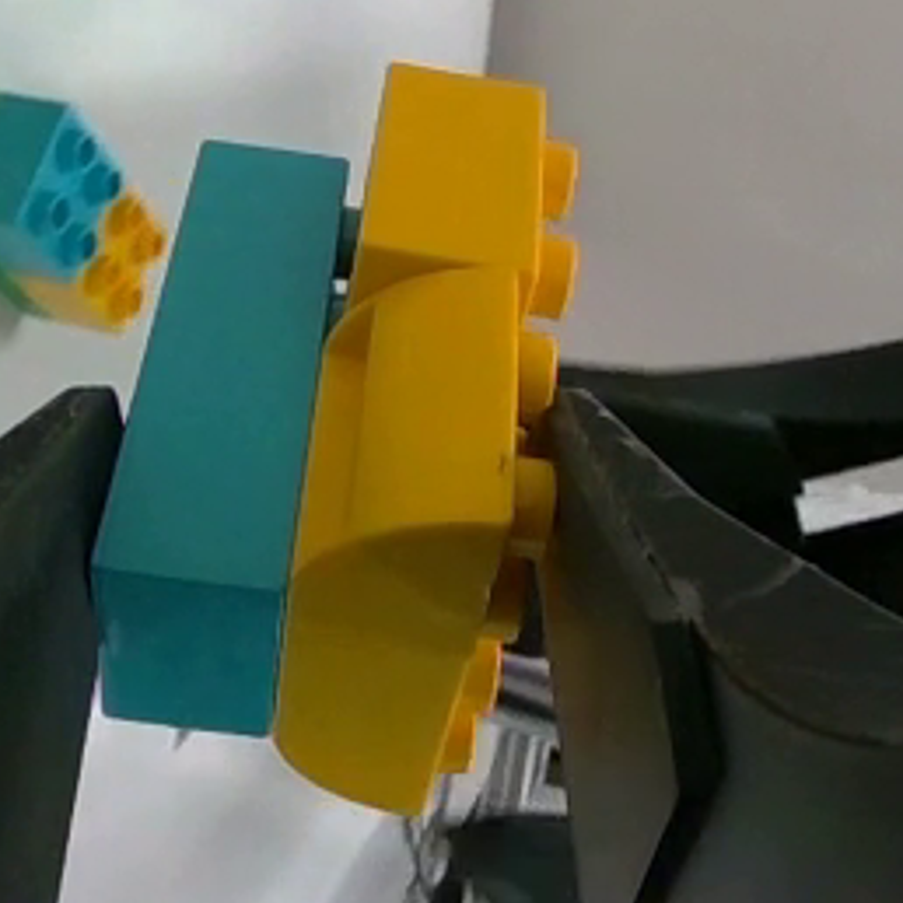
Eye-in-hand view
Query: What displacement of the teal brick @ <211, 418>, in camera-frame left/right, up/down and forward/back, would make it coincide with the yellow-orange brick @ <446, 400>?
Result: Right: 24 mm, up: 3 mm, back: 8 mm.
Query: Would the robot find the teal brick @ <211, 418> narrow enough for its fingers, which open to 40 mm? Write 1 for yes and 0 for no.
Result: 1
